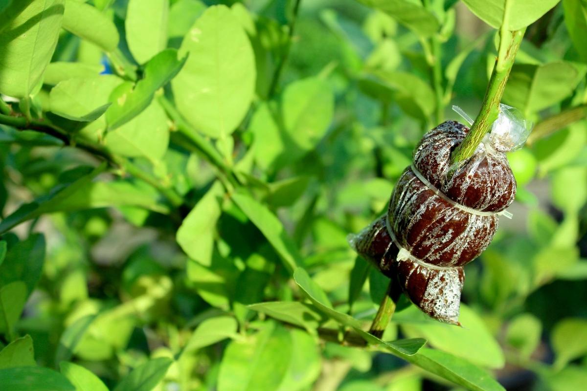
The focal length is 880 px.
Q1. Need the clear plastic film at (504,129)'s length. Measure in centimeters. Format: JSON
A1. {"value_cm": 3.5}

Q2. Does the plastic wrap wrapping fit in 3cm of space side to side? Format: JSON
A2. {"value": false}

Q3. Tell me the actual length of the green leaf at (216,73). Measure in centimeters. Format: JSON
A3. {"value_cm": 7.2}

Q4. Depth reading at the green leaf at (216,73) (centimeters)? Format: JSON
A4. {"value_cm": 47.7}

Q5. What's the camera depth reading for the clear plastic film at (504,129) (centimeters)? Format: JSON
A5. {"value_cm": 37.8}

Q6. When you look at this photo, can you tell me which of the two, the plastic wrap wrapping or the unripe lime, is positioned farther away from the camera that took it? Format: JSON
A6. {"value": "unripe lime"}

